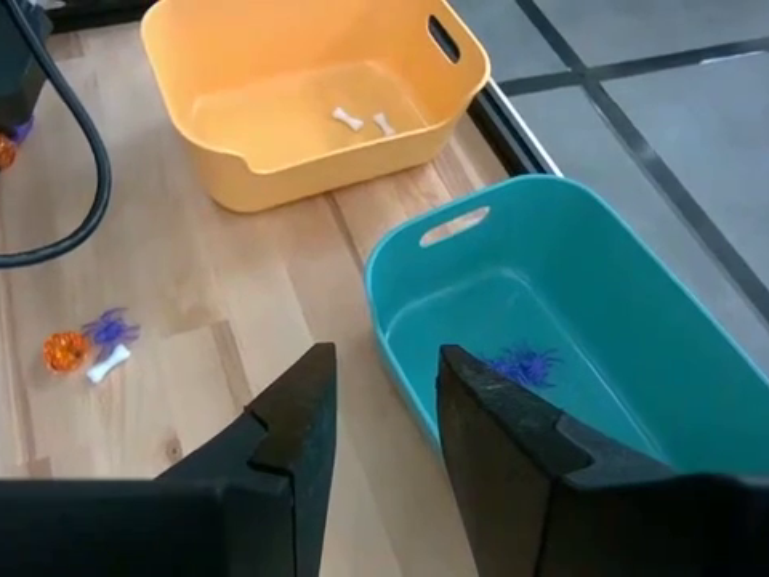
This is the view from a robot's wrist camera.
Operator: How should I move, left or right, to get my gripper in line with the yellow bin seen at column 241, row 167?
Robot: Left.
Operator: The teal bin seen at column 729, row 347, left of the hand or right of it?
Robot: Right.
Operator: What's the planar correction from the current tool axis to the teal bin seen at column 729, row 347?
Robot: Right: 0.172 m and down: 0.057 m.
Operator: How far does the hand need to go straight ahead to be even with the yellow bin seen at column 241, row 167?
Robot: 0.203 m.
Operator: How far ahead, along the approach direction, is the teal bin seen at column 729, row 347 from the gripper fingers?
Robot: 0.124 m.
